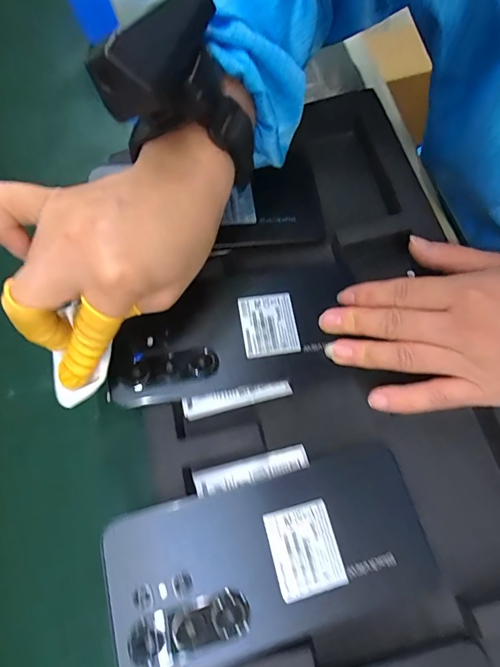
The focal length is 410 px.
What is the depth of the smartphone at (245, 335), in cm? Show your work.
Opposite edges: (120, 331), (351, 282)
True span across the view ≈ 15.7 cm
Apparent span = √((351 - 120)² + (331 - 282)²) = 236 px
Distance from the camera = focal length × true span / apparent span = 410 × 15.7 / 236 = 27.3 cm
